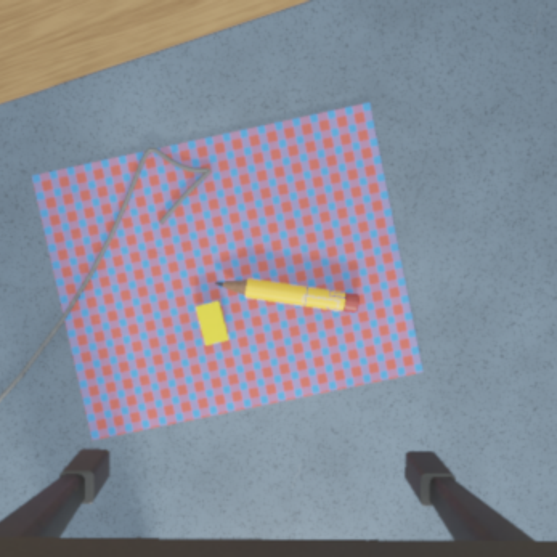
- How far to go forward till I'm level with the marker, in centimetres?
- ~29.4cm
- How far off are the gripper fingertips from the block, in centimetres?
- ~29.9cm
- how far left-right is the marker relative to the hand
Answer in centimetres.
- right by 2.7cm
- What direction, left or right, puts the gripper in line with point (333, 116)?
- right
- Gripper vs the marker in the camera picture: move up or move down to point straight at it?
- up
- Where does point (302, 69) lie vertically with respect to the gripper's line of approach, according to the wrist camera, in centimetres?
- up by 19.2cm
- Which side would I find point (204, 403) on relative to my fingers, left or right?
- left
